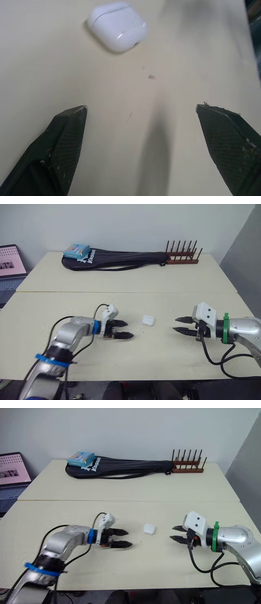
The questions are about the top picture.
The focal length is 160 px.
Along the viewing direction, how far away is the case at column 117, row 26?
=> Approx. 12.7 centimetres
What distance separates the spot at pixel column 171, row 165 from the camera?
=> Approx. 10.8 centimetres
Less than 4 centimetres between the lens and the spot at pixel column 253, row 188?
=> No
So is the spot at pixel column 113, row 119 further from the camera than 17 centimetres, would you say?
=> No
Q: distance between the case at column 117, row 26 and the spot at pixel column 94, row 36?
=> Approx. 2.1 centimetres
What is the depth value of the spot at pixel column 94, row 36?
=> Approx. 13.3 centimetres
